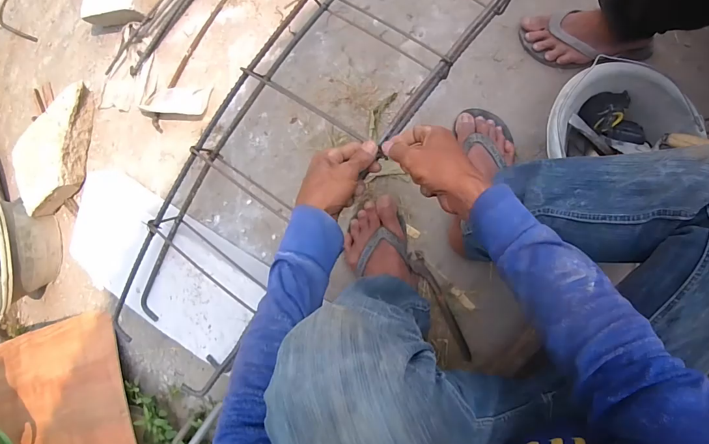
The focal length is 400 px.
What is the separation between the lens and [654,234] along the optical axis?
30.5 centimetres

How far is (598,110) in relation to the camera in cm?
50.0

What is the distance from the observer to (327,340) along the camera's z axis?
0.25 meters

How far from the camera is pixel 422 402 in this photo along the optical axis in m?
0.21

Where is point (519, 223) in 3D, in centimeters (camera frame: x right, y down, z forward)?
(15.3, -0.1, 35.1)

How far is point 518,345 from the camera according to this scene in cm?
55.5

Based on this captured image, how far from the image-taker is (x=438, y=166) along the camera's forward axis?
412mm

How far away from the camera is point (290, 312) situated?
399 mm

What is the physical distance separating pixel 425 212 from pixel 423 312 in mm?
190

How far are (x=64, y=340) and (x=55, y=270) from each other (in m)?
0.17

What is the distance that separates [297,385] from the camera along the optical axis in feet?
0.74

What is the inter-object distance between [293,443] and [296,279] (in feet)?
0.71

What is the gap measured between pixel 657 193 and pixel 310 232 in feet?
1.19

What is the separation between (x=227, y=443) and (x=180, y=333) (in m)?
0.41

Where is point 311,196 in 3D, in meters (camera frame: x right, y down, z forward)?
(-0.048, -0.029, 0.449)

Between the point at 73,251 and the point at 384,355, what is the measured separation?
78.1 centimetres

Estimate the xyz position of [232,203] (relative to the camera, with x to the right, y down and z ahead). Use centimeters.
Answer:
(-23.0, -3.8, 73.3)

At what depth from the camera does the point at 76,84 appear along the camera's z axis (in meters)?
0.69
